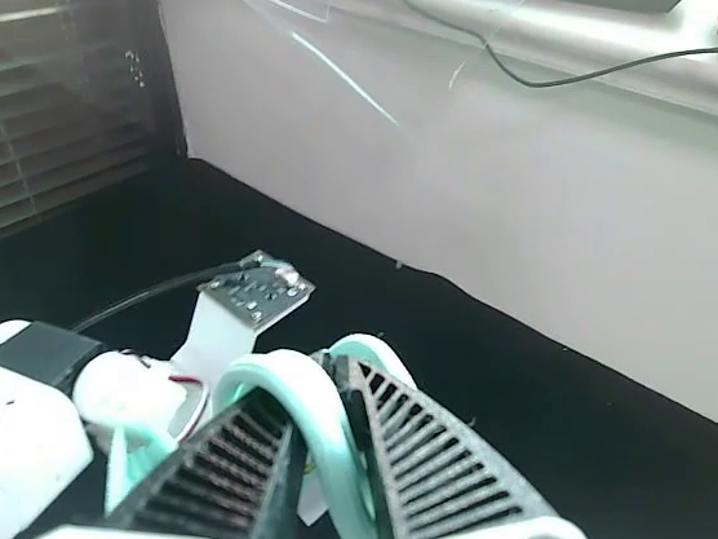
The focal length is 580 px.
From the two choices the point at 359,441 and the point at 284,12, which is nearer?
the point at 359,441

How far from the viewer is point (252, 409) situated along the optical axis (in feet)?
0.38

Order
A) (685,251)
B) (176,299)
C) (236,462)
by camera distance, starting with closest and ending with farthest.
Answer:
(236,462)
(685,251)
(176,299)

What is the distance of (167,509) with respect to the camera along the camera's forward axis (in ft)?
0.30

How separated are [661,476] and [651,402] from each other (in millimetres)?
67

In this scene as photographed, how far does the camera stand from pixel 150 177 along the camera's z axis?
73.2cm

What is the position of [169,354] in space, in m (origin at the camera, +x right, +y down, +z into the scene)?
(-0.166, 0.075, 0.517)

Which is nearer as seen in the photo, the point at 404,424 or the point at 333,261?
the point at 404,424

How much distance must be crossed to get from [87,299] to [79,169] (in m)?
0.20

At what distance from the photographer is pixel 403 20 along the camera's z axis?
0.42m

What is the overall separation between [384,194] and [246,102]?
19.6 centimetres

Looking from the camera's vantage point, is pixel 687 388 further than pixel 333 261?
No

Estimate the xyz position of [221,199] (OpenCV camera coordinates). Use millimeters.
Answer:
(-163, -83, 699)

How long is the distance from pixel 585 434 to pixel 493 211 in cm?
19.4

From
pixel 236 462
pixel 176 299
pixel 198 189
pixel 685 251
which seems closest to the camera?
pixel 236 462

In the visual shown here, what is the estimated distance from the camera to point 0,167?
62.5cm

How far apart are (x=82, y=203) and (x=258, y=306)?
1.679 ft

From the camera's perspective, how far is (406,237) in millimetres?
578

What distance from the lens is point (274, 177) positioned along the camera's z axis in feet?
2.21

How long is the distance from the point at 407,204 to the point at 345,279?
10.2 cm

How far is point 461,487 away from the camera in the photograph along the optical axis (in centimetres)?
9.2

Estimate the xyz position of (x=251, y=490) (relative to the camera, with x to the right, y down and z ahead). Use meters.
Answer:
(-0.018, 0.037, 0.098)

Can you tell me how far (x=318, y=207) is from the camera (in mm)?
649
